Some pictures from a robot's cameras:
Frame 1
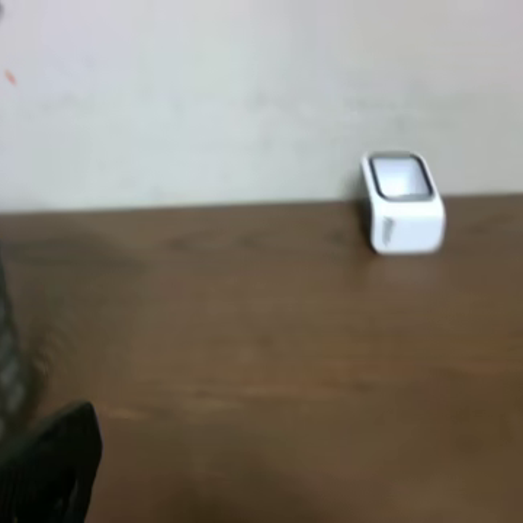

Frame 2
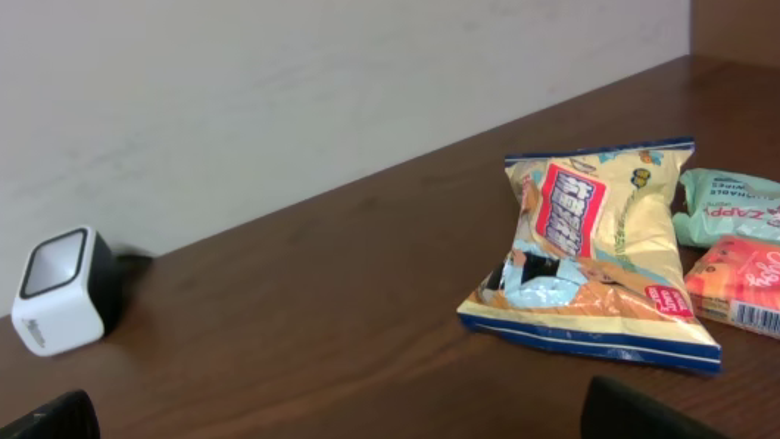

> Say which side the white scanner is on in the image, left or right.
left
